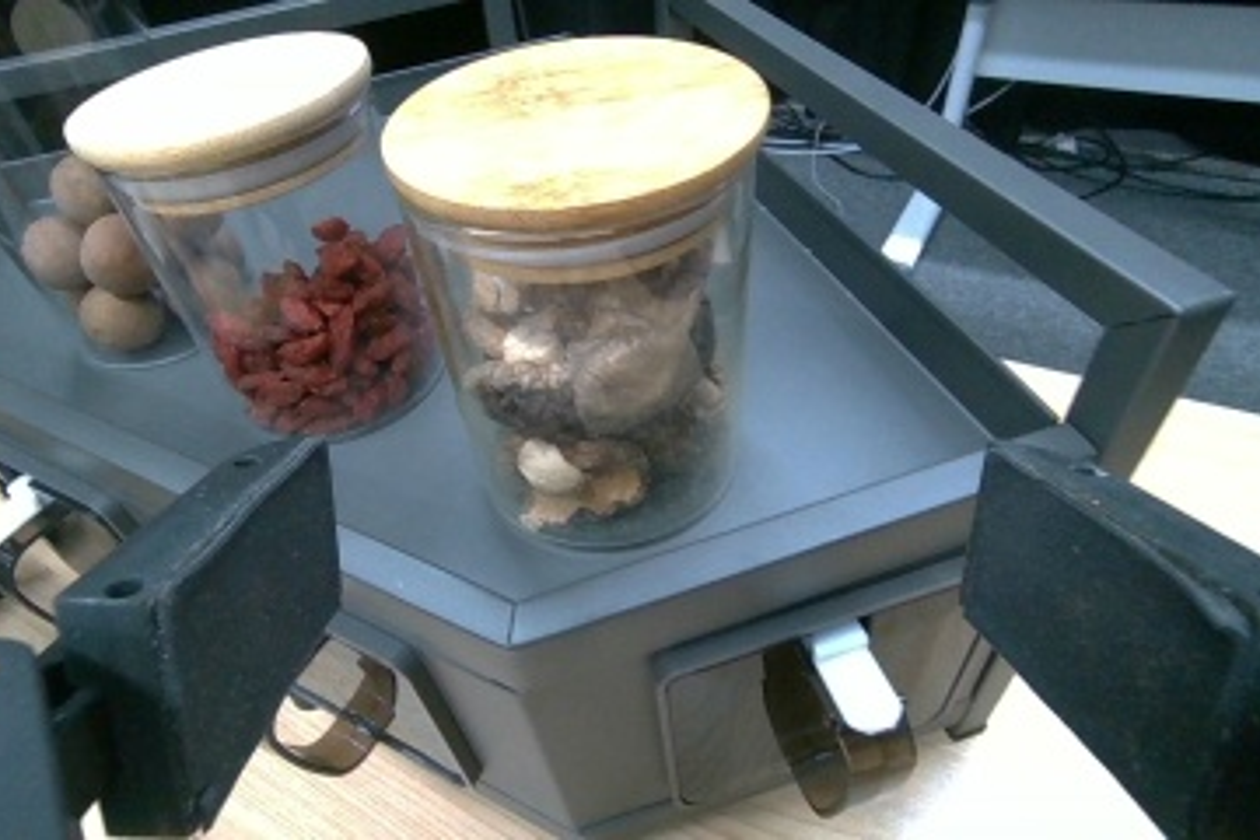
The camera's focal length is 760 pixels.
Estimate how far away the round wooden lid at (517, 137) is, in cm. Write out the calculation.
Actual size ~ 6.4 cm
Endpoints: (382, 146), (763, 122)
Size in the image = sqrt((763 - 382)**2 + (146 - 122)**2) = 382 px
Distance = focal length * actual size / size in the image = 760 * 6.4 / 382 = 12.7 cm
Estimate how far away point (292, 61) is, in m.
0.17
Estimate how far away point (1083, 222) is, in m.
0.15
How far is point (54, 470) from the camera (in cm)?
22.0
